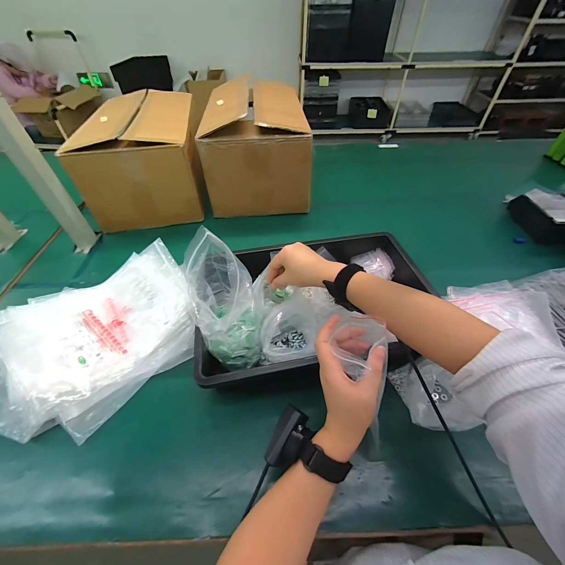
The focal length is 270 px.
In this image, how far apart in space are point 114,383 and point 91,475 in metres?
0.126

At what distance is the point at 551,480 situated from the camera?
0.211 m

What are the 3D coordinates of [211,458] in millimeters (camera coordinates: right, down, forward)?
(-105, 261, 396)

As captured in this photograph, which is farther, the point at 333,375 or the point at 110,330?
the point at 110,330

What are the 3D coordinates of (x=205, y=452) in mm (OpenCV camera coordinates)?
(-117, 256, 402)

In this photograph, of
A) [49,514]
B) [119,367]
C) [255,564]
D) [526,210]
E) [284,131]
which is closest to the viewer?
[255,564]

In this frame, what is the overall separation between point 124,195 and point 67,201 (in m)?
0.130

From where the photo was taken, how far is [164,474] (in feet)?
1.266

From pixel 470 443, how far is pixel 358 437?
0.186 m

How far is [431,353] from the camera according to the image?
1.078 feet

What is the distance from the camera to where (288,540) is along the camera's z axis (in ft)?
0.929

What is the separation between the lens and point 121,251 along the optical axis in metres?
0.756

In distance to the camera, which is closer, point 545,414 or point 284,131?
point 545,414

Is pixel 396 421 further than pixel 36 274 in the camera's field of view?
No

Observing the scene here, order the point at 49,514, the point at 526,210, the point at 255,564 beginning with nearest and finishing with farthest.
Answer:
the point at 255,564 → the point at 49,514 → the point at 526,210

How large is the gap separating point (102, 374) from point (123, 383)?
0.122 ft

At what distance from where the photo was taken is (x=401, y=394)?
17.65 inches

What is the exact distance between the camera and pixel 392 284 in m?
0.367

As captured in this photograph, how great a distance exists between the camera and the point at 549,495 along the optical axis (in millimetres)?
210

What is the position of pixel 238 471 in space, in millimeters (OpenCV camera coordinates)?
(-62, 266, 376)

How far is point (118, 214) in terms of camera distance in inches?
28.59

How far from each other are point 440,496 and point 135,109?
1.184m

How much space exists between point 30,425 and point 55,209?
0.498 metres
